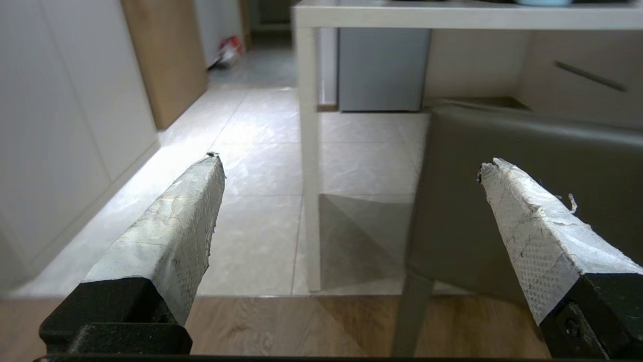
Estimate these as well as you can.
Input: Please report the distance between the lens and pixel (155,101). Report lengths in m. Leave out the unit.
Output: 2.17
Input: What is the depth value of pixel (239,151)? Report lengths in m. Leave out the unit.
Output: 2.00
Input: Tell me if pixel (432,44) is farther away than pixel (114,227). (yes/no)
Output: Yes.
